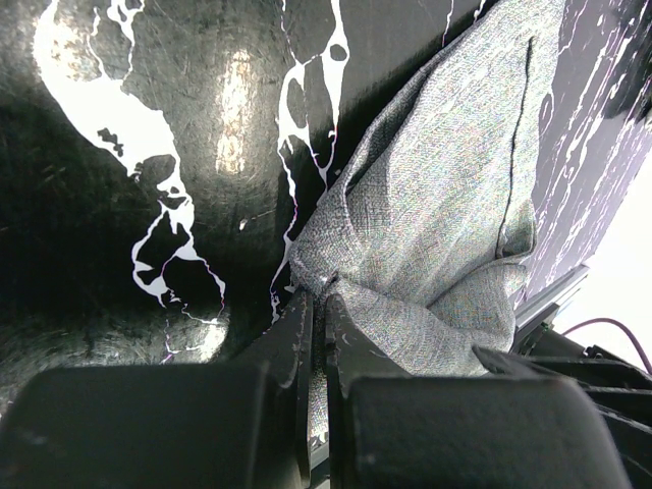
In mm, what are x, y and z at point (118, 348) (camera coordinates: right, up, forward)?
(-57, -27, 107)

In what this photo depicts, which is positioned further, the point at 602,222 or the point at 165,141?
the point at 602,222

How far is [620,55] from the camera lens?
304 mm

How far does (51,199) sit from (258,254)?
0.196ft

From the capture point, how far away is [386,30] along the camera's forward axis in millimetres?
124

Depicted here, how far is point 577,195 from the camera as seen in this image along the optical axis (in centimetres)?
40.7

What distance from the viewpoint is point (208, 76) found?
0.092m

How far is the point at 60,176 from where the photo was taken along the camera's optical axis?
0.080 meters

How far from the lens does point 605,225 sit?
640mm

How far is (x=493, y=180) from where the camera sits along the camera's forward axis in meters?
0.228

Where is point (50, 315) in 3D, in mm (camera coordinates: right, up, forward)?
(-64, -15, 90)

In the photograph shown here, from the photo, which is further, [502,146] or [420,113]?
[502,146]

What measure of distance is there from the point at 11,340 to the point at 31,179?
3.7cm

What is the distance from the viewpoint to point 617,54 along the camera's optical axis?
0.980 feet

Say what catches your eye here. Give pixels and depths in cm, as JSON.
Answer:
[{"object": "napkin", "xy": [439, 204], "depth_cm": 19.6}]

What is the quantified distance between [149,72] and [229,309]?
0.243 feet

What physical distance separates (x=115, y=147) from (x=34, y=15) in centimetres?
2.5

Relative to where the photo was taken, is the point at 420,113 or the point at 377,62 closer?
the point at 377,62
